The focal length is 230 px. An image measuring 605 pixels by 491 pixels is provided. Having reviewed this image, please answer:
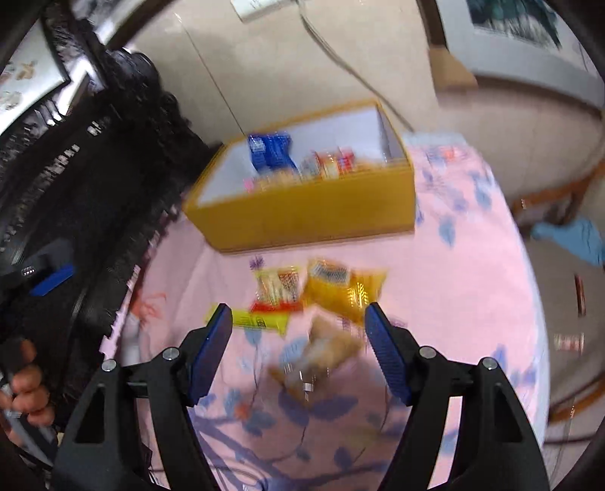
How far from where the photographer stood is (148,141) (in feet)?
1.528

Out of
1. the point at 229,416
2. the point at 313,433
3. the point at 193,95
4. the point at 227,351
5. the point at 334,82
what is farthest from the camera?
the point at 193,95

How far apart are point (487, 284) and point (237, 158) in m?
0.510

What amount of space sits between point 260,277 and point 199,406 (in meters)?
0.210

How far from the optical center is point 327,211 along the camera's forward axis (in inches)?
11.20

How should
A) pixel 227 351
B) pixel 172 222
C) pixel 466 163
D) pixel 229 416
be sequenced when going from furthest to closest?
pixel 172 222 > pixel 466 163 > pixel 227 351 > pixel 229 416

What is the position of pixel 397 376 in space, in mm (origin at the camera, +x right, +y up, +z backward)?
(35, -47, -69)

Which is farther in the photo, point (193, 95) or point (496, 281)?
point (193, 95)

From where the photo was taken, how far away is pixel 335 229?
0.310 meters

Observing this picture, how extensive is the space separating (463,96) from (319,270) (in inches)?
19.54

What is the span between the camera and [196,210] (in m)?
0.313

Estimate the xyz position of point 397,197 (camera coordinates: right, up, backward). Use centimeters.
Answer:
(11.3, 5.8, -25.0)

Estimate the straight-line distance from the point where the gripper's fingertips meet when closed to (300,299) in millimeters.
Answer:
158

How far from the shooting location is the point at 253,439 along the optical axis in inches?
7.82

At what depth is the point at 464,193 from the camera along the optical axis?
0.990ft

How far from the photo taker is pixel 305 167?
1.320 feet

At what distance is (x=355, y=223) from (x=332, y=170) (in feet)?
0.312

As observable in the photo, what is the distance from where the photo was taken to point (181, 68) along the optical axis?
0.380m

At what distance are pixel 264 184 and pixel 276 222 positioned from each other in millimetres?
108

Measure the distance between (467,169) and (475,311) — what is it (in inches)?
10.72

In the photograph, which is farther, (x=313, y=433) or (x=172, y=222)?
(x=172, y=222)

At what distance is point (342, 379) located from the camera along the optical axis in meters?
0.220

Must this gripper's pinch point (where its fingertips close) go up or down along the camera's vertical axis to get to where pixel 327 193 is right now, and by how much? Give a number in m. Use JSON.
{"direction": "up", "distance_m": 0.098}

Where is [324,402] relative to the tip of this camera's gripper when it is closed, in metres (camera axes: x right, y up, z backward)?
(0.025, -0.130, -0.080)

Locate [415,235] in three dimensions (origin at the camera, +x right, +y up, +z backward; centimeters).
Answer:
(16.0, 1.7, -29.6)

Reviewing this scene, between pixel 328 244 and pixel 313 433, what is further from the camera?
pixel 328 244

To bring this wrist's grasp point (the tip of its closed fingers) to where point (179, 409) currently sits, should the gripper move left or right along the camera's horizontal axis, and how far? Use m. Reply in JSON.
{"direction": "left", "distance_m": 0.035}
